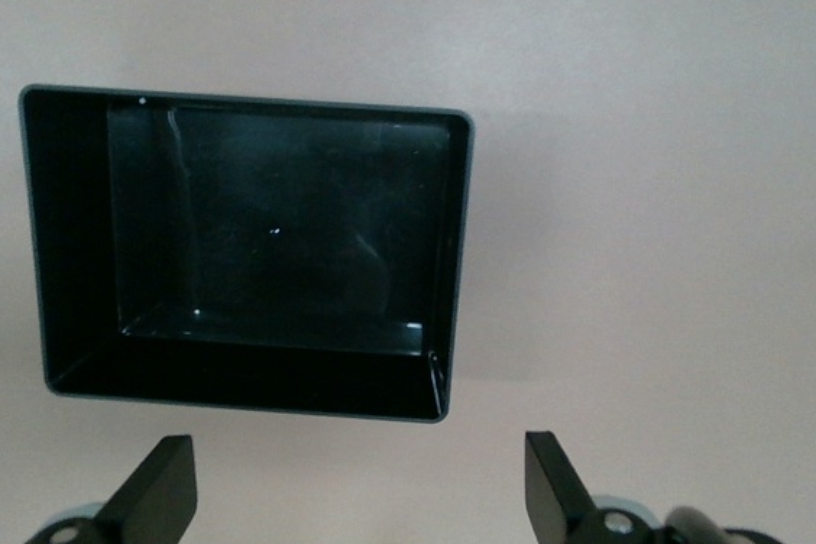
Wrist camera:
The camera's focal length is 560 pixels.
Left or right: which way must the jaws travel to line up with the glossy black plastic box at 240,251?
left
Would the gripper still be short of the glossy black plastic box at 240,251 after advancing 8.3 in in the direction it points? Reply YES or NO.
YES
